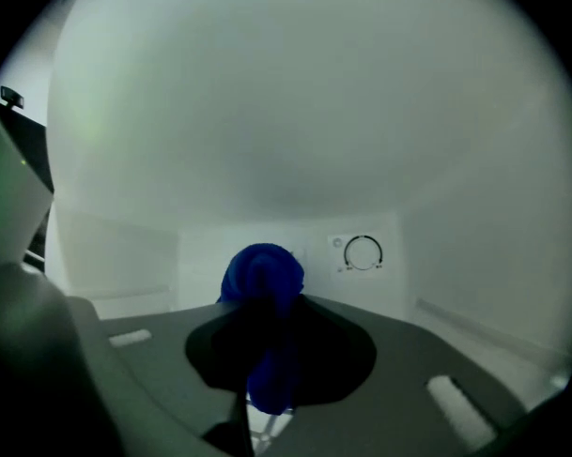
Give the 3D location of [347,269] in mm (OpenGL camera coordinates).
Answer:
(70, -47, -152)

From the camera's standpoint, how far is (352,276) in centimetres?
14.9

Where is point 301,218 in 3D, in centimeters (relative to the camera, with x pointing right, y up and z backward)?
(1.9, 1.2, -16.9)

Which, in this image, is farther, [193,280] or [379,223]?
[193,280]

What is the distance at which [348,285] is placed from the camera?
0.487 ft

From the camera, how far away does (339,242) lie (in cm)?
15.9

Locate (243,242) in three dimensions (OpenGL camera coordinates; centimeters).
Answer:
(-5.8, -2.0, -19.0)

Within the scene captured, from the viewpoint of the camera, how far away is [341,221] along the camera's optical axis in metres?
0.161

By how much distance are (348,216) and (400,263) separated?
8.2 cm

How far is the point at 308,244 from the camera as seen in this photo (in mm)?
168

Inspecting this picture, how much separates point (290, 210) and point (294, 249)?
0.048 metres

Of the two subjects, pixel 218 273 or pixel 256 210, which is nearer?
pixel 256 210

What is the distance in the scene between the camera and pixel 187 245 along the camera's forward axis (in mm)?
216

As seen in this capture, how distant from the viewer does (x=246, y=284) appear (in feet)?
0.324

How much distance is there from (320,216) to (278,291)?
10.1 cm

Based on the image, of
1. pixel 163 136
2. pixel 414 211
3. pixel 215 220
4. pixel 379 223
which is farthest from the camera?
pixel 215 220

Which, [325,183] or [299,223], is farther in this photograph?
[299,223]

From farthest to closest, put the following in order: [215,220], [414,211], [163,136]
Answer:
[215,220], [414,211], [163,136]

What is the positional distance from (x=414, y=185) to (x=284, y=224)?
0.488 feet

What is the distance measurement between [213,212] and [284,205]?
8.9cm

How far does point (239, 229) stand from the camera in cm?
19.4

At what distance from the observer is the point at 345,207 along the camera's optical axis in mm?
148

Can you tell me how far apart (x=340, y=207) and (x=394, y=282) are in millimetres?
107
